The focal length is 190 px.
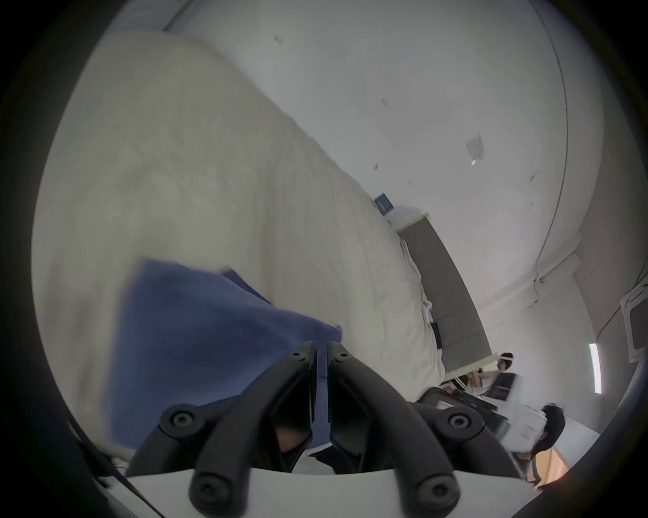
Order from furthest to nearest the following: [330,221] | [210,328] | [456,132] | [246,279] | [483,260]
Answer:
1. [483,260]
2. [456,132]
3. [330,221]
4. [246,279]
5. [210,328]

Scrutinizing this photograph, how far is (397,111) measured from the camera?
87.1 cm

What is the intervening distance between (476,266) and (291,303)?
2.755 m

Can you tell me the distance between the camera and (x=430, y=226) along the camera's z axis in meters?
1.375

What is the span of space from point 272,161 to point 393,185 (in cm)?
111.9

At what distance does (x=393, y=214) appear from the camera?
1.499 m

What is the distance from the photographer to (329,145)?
1.027 m

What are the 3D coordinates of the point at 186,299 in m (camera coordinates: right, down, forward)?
(-0.122, 0.035, 0.139)

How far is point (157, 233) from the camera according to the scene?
14.4 centimetres

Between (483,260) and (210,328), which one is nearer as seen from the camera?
(210,328)

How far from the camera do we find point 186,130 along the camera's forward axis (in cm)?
21.5

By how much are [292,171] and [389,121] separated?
87.8 centimetres

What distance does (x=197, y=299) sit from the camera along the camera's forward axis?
0.149 meters

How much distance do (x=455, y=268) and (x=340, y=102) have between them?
4.079ft

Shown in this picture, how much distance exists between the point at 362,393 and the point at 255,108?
0.802m

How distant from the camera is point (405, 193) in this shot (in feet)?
4.422

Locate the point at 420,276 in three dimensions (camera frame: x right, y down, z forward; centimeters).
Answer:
(66.0, 11.4, 121.9)

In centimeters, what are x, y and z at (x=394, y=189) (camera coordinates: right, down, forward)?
(52.3, -52.7, 131.3)

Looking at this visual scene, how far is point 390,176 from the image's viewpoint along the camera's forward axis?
4.042ft

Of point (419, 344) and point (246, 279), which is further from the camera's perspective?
point (419, 344)

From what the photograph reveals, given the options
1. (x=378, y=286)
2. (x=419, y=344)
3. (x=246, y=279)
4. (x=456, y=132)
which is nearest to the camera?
(x=246, y=279)

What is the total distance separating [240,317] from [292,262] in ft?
0.473

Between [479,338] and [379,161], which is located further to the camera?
[379,161]
